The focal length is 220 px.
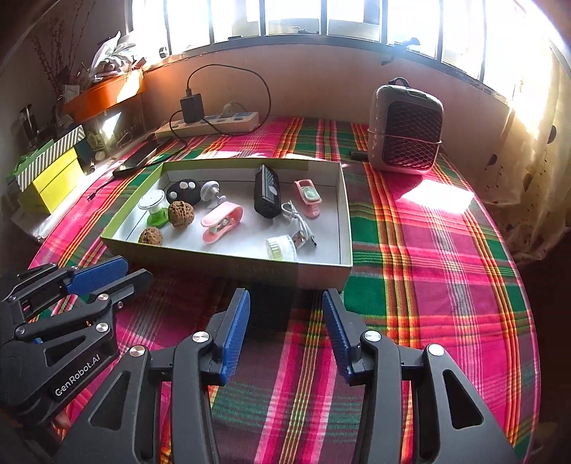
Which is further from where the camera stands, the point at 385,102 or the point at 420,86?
the point at 420,86

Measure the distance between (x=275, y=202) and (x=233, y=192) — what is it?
0.234ft

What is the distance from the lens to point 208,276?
7.07 inches

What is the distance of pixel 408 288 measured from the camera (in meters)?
0.167

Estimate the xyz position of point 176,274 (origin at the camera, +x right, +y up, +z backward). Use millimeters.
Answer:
(-99, -32, -183)

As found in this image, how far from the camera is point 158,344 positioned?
0.454ft

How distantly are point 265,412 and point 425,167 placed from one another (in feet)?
1.164

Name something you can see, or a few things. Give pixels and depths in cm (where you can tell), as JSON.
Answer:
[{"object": "small heater", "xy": [407, 137], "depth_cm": 24.2}, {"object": "white USB cable", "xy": [302, 228]}, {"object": "power strip", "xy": [239, 124], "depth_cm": 40.1}, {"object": "shallow green-sided box", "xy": [228, 262], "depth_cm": 15.7}, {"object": "black remote", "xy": [267, 193], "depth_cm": 21.3}, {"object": "pink clip", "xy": [222, 221], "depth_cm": 20.8}]

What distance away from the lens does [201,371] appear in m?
0.062

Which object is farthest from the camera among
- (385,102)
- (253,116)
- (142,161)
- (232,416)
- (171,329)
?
(253,116)

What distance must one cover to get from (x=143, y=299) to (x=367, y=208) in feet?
0.822

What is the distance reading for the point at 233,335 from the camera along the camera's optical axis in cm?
8.1

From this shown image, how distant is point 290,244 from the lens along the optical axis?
169 millimetres

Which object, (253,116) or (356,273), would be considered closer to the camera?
(356,273)

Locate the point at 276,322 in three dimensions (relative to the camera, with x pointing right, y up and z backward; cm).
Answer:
(-0.5, -6.1, -15.4)

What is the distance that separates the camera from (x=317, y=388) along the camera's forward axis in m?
0.121

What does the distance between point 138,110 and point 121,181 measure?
13.60 inches

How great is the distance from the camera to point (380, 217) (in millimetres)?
228
